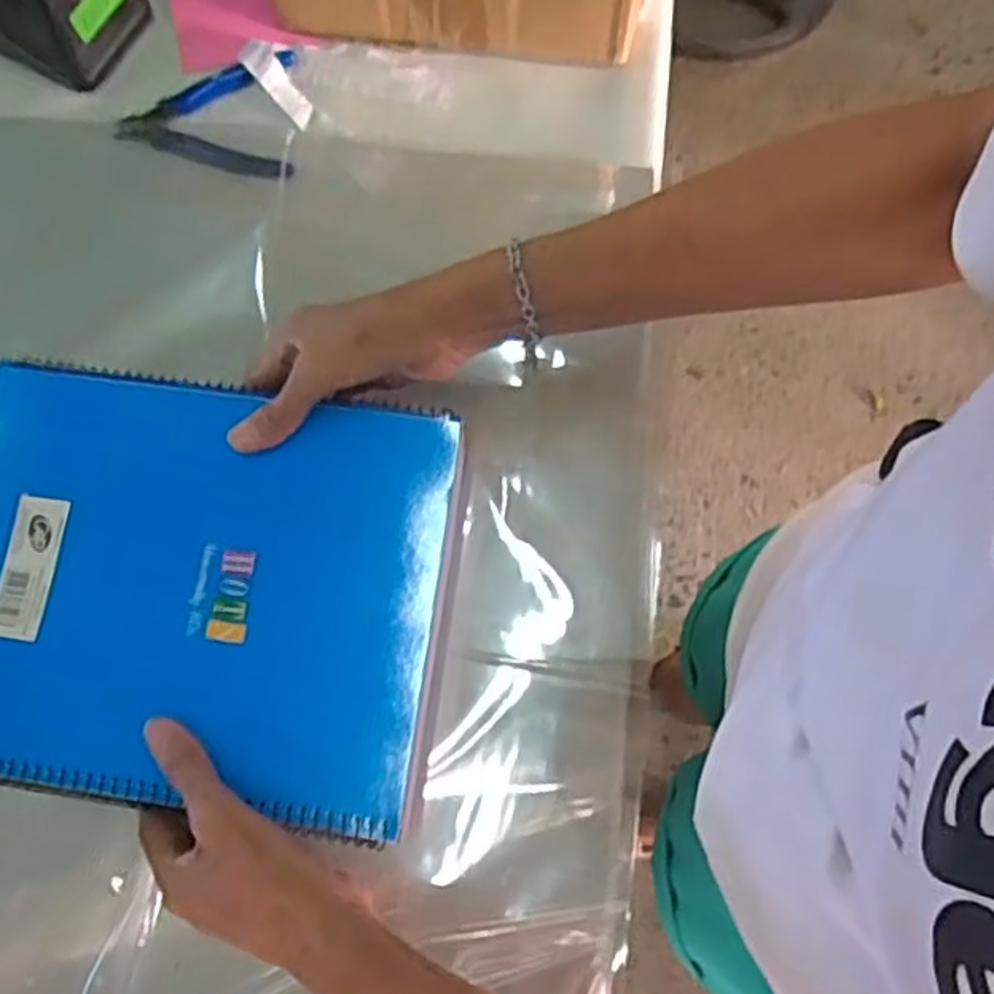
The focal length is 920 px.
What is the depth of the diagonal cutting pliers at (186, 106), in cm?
58.3
